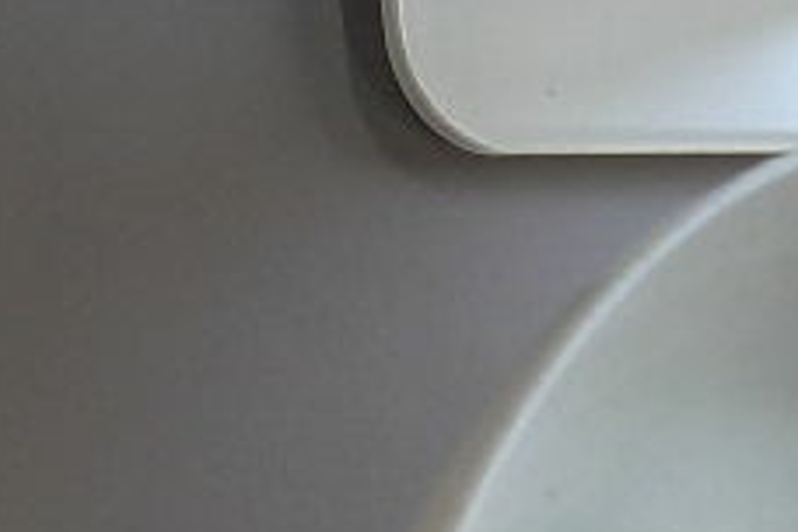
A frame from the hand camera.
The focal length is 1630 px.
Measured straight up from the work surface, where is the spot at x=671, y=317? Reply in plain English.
It's 23.8 centimeters up.
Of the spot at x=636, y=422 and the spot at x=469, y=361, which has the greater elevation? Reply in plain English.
It's the spot at x=636, y=422.
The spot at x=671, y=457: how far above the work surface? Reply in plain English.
It's 23.1 centimeters up.
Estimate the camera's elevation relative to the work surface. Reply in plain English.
The camera is at 37.3 centimeters.
